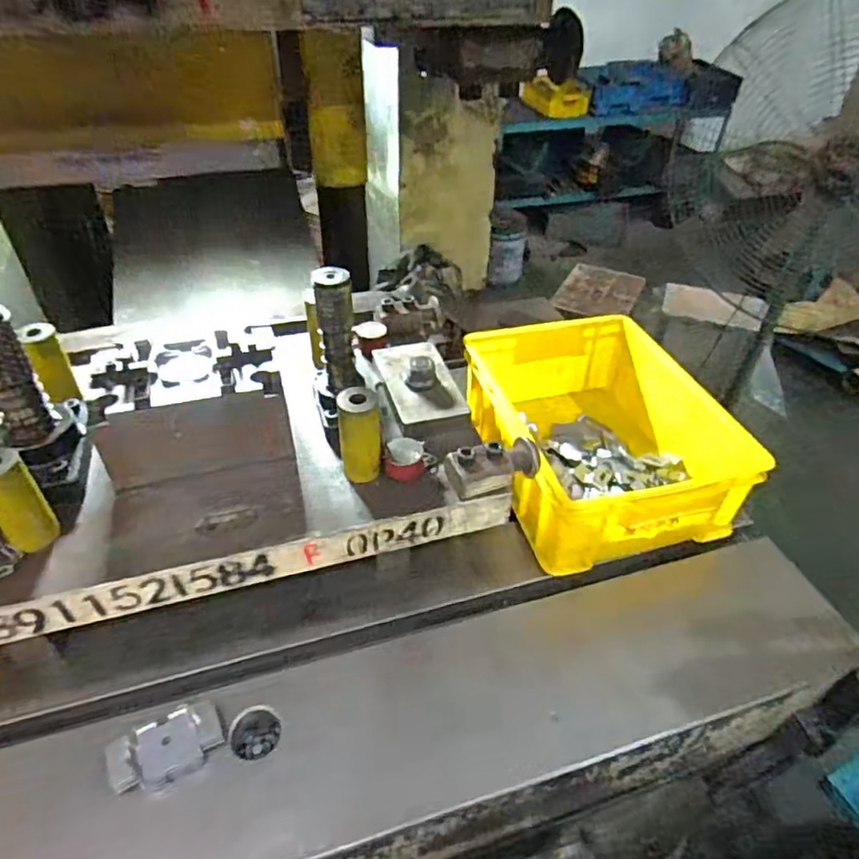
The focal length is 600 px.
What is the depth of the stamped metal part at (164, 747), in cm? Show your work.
Edges: (107, 777), (222, 721)
Real span ~ 11.2 cm
Apparent span = sqrt((222 - 107)**2 + (777 - 721)**2) = 128 px
Depth = focal length * real span / apparent span = 600 * 11.2 / 128 = 52.5 cm
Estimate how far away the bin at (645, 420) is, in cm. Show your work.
Edges: (481, 440), (759, 442)
Real span ~ 36.8 cm
Apparent span = sqrt((759 - 481)**2 + (442 - 440)**2) = 278 px
Depth = focal length * real span / apparent span = 600 * 36.8 / 278 = 79.4 cm
